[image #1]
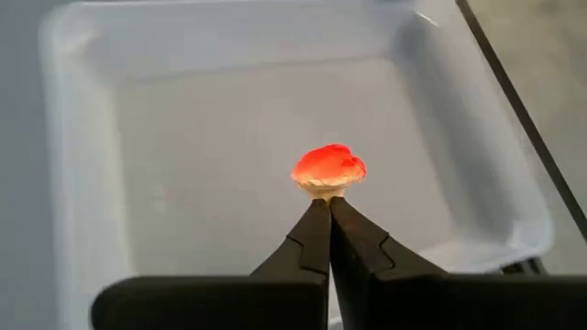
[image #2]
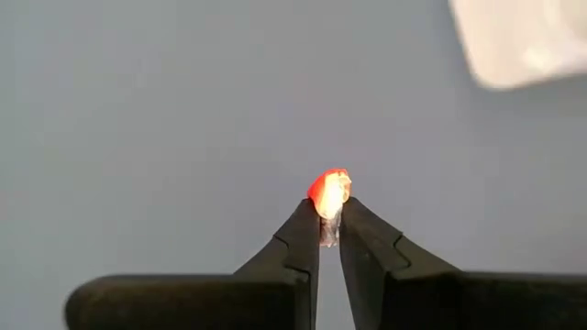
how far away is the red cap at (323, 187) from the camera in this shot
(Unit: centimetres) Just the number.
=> 10.3
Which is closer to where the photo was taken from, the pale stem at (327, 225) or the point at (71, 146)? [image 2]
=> pale stem at (327, 225)
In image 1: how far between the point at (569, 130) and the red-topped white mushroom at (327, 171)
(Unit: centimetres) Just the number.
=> 168.6
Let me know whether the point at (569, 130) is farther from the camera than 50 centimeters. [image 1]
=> Yes
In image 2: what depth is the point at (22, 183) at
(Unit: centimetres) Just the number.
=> 17.7
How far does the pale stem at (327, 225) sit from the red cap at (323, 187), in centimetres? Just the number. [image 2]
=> 1.3
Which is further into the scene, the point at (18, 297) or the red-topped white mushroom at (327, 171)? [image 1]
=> point at (18, 297)
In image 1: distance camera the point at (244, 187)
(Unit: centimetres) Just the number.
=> 21.0
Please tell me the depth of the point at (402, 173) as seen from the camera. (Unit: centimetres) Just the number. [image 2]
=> 18.6
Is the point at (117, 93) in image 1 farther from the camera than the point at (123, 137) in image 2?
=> Yes
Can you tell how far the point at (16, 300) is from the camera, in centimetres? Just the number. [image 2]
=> 17.1
